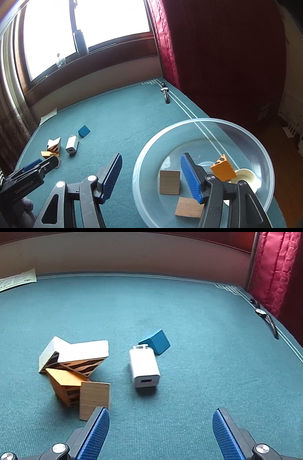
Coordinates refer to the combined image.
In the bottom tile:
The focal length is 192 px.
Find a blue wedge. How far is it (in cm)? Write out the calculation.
Location: (156, 341)
Edges: (149, 335), (160, 354)
Apparent size = sqrt((160 - 149)^2 + (354 - 335)^2) = 22 px
Physical size: about 3.0 cm
Distance = focal length * physical size / apparent size = 192 * 3.0 / 22 = 26.2 cm
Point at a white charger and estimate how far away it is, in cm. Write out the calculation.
Location: (145, 367)
Edges: (130, 368), (157, 364)
Apparent size = sqrt((157 - 130)^2 + (368 - 364)^2) = 27 px
Physical size: about 3.1 cm
Distance = focal length * physical size / apparent size = 192 * 3.1 / 27 = 22.0 cm
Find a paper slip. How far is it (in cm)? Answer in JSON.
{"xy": [12, 281], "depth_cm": 38.2}
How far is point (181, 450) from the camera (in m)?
0.166
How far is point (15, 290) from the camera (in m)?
0.361
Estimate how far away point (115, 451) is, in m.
0.156
